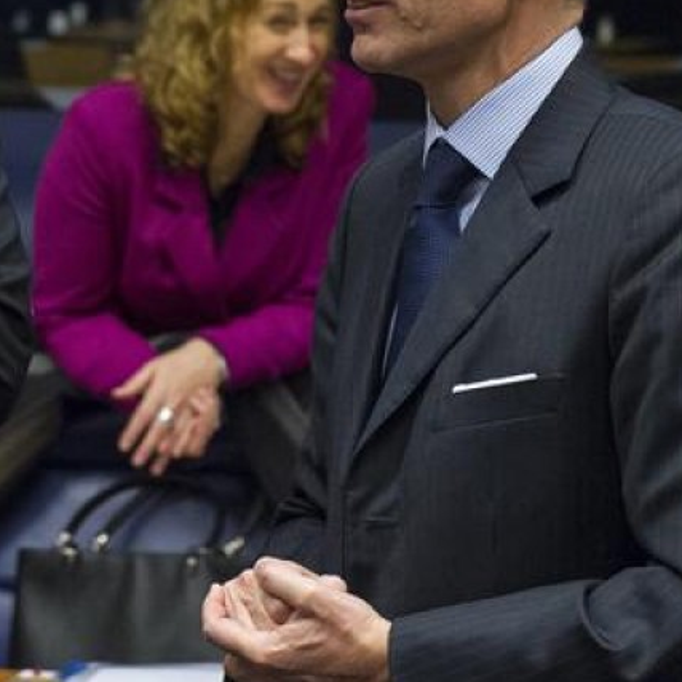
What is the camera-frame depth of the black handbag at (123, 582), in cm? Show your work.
Opposite edges: (17, 567), (239, 567)
Physical size across the line of sight ~ 31.0 cm
Apparent size = 239 - 17 = 222 px
Focal length ~ 5830 px
Distance from the camera = focal length * physical size / apparent size = 5830 * 31.0 / 222 = 814.1 cm
